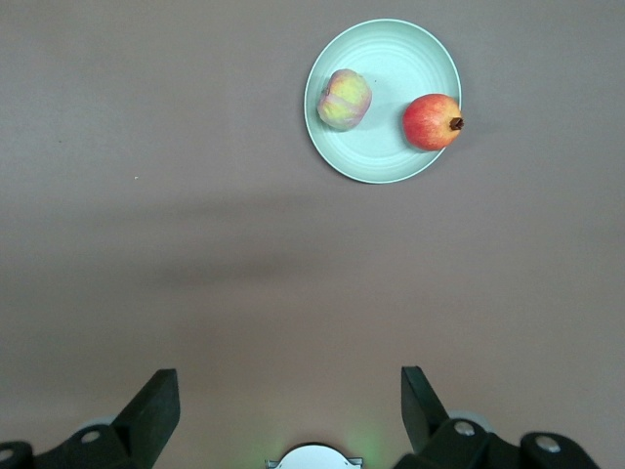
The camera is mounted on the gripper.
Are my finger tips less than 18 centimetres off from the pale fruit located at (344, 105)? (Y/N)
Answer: N.
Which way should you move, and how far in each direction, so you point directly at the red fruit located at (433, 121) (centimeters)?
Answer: Right: 16.8 centimetres / up: 17.0 centimetres.
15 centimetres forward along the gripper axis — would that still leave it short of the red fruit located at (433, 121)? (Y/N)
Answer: Y.
